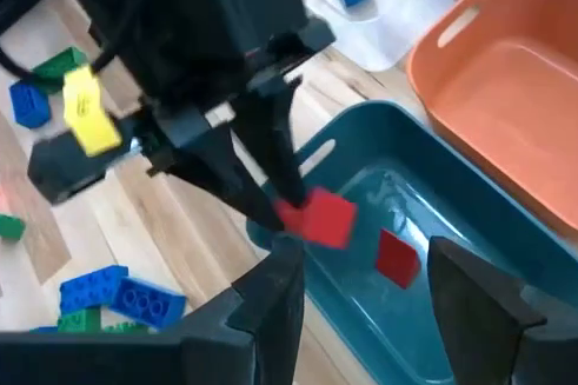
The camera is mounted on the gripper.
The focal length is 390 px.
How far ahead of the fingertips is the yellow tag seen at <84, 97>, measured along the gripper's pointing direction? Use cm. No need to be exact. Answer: Close to 6 centimetres.
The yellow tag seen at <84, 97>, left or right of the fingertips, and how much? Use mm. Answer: Best guess: 111 millimetres to the left.
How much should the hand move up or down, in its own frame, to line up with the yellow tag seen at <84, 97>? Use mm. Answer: You'd move 37 millimetres up.
